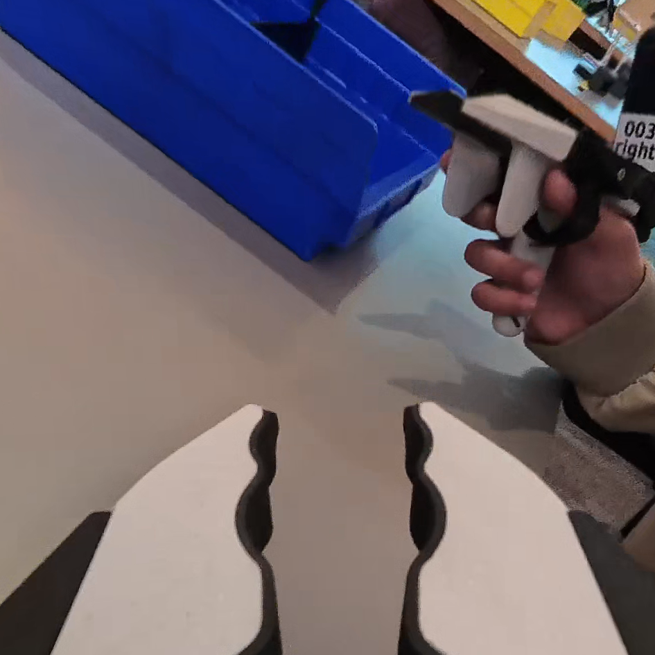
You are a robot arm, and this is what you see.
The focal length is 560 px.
**Question:** Less than 70 centimetres between the lens and the point at <532, 128>?
**Answer:** Yep.

**Question:** Less than 10 centimetres between the lens and the point at <223, 620>?
**Answer:** Yep.

**Question:** Less than 5 centimetres between the lens and the point at <425, 595>?
**Answer:** Nope.

**Question:** Less than 70 centimetres between the lens and the point at <57, 68>?
**Answer:** Yep.

